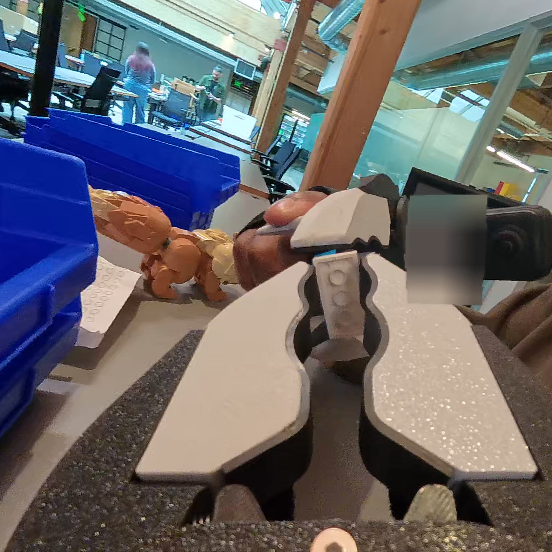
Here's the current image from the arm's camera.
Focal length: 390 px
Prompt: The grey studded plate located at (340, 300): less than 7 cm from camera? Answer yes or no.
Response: No

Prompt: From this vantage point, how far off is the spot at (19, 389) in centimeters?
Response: About 22.8 cm

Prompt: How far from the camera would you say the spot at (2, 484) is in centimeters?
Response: About 22.0 cm

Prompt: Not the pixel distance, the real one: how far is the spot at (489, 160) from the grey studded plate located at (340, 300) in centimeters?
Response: About 394.1 cm

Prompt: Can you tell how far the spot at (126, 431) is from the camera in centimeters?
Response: About 7.4 cm

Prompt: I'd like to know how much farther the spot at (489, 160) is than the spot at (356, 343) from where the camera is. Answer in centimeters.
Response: About 320.4 cm

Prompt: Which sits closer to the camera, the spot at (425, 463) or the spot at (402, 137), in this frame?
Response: The spot at (425, 463)

